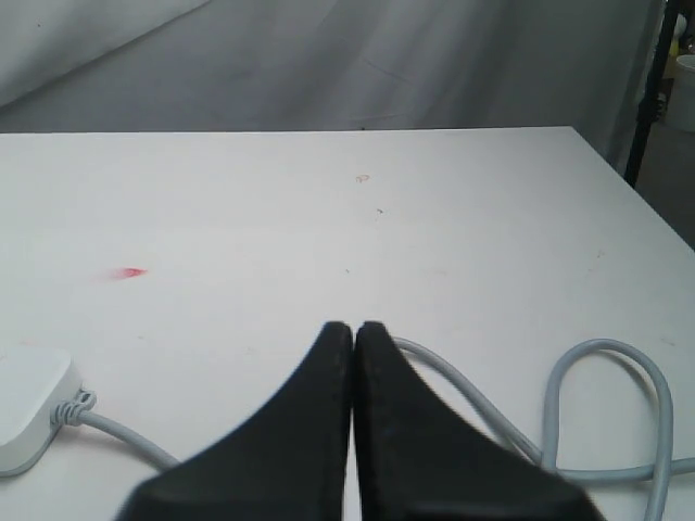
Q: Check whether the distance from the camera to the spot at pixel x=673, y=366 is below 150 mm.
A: no
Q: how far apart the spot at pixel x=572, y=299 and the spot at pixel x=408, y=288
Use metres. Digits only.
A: 0.12
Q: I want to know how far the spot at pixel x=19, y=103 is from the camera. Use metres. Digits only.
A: 0.90
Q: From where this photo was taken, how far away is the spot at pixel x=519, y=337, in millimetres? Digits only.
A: 377
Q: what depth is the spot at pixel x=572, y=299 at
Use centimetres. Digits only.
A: 41
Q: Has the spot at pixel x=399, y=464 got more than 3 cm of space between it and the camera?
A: yes
